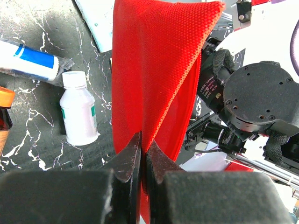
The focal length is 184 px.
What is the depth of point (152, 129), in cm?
10.0
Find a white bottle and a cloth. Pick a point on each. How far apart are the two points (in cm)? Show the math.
White bottle: pixel (79, 114), depth ≈ 24.3 cm
Cloth: pixel (159, 69), depth ≈ 9.3 cm
Offset across the image ≈ 9.8 cm
Depth offset = 24.3 - 9.3 = 15.0 cm
Distance = √(offset across the image² + depth offset²) = √(9.8² + 15.0²) = 17.9 cm
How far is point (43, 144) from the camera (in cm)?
26.3
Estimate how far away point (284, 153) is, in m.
0.21
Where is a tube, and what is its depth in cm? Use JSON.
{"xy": [27, 57], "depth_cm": 19.3}
